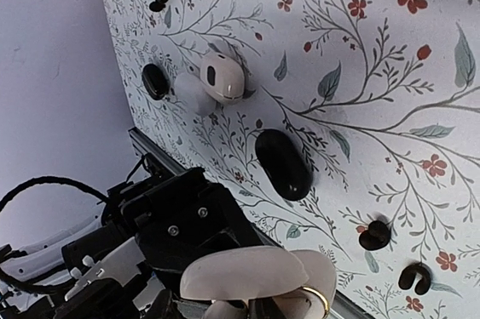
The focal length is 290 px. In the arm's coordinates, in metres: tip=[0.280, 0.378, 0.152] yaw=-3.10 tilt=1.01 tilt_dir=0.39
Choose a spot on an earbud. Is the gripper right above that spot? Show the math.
Earbud: pixel (414, 270)
Spot straight below the gripper: (403, 145)
Error right in the picture ≈ 0.059 m
Error up in the picture ≈ -0.079 m
Picture right, in the arm's axes = (cos(yaw), sin(yaw)) = (cos(-3.10), sin(-3.10)) = (-0.999, -0.042)
Picture up, in the arm's axes = (-sin(yaw), cos(yaw)) = (0.042, -0.999)
Move = error right × picture right + error up × picture up = 0.059 × (-0.999, -0.042) + (-0.079) × (0.042, -0.999) = (-0.062, 0.076) m
New position = tip + move = (0.280, 0.378) + (-0.062, 0.076) = (0.218, 0.454) m
Distance to move = √((-0.062)² + 0.076²) = 0.098 m
Lined up (within 0.02 m)? 0.098 ≥ 0.02, so no
